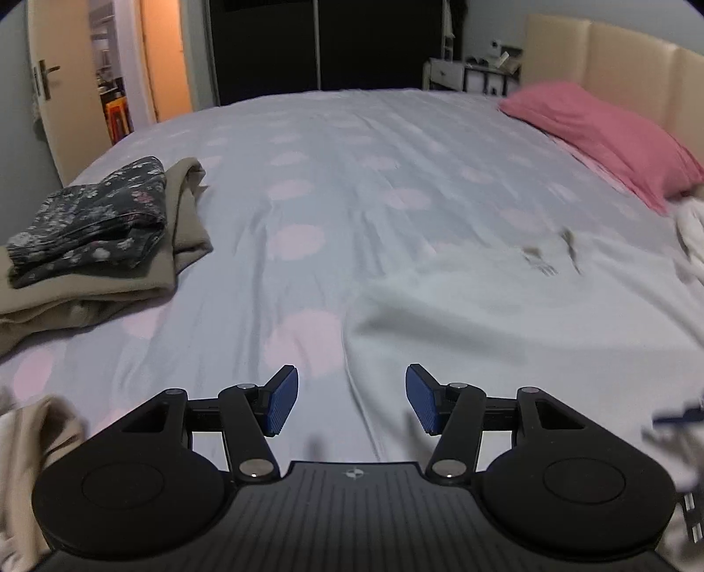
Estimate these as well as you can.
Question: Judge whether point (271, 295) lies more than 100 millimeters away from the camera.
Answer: Yes

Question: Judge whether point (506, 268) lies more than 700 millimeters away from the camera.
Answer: No

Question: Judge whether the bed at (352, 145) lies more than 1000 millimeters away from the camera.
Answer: No

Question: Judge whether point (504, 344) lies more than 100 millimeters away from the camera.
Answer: Yes

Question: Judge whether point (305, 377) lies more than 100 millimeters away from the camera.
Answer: Yes

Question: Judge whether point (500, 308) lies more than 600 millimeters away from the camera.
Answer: No

